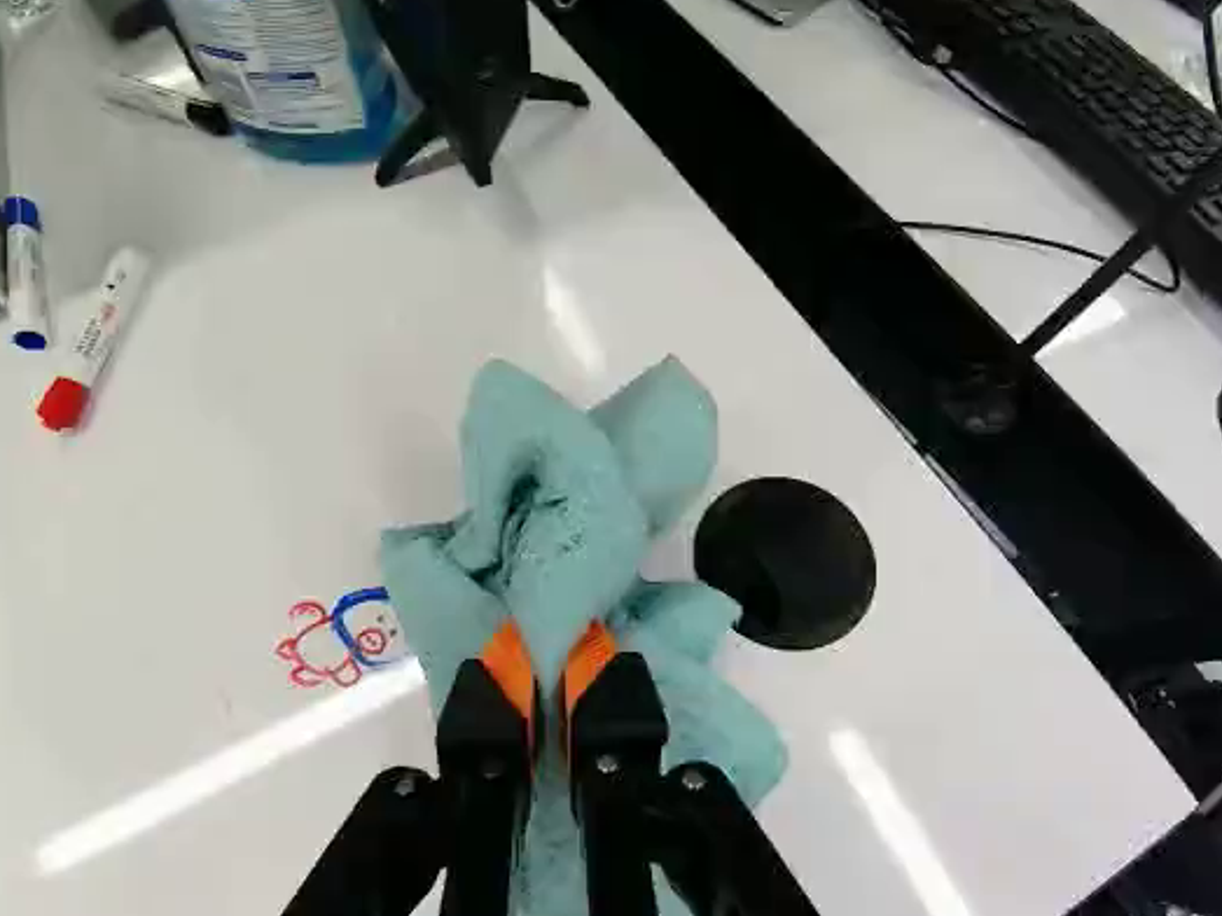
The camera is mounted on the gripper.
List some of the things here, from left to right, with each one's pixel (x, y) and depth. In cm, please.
- blue marker: [29, 309]; 33.1 cm
- red marker: [64, 403]; 31.0 cm
- black marker: [211, 118]; 37.7 cm

